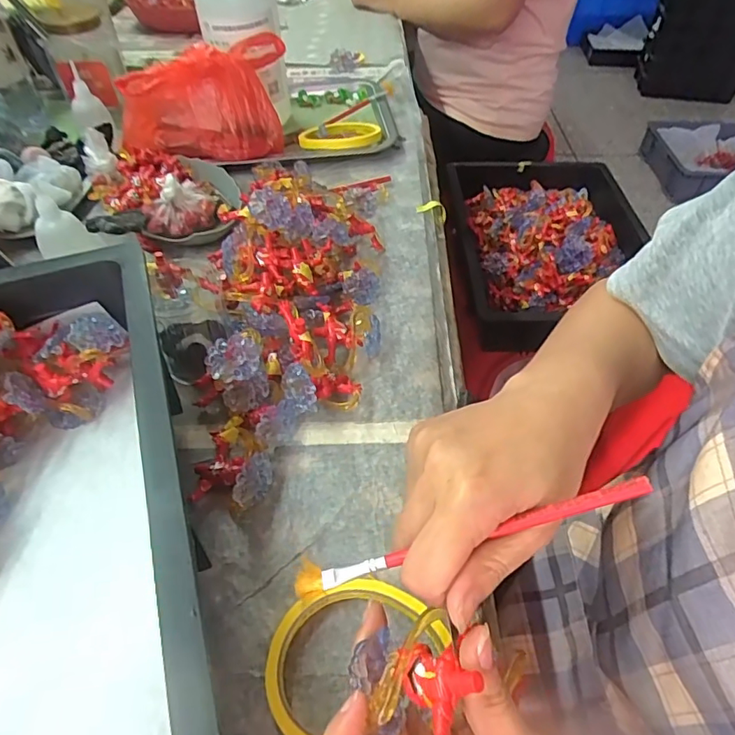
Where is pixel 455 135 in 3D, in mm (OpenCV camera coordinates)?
(175, -460, 1027)

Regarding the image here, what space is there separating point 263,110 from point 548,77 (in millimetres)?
699

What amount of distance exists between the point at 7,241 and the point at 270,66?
338mm

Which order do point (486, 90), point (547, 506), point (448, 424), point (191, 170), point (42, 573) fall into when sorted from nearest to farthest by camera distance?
point (547, 506) → point (448, 424) → point (42, 573) → point (191, 170) → point (486, 90)

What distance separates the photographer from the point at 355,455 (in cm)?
36.7

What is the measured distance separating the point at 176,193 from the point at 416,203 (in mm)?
249

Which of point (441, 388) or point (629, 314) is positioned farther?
point (441, 388)

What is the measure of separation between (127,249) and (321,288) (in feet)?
0.493

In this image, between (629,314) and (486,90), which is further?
(486,90)

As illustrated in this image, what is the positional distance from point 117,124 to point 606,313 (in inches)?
25.65

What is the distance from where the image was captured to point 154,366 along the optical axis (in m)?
0.305

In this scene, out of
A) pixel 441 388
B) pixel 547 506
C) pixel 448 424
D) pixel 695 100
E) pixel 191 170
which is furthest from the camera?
pixel 695 100

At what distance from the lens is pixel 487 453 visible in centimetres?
21.7

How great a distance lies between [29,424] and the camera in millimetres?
376

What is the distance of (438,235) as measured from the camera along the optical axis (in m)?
0.551

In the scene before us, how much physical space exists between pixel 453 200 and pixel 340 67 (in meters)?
0.309

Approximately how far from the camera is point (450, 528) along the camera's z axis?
0.202 m

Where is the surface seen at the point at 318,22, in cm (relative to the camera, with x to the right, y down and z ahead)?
(-8.9, -63.1, 94.9)

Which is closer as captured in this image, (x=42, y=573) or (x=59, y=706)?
(x=59, y=706)

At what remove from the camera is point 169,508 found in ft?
0.804

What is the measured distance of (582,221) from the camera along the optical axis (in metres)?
0.786

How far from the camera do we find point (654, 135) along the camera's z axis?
5.993 ft

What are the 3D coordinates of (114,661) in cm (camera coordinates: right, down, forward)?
(-13.6, 15.8, 27.8)
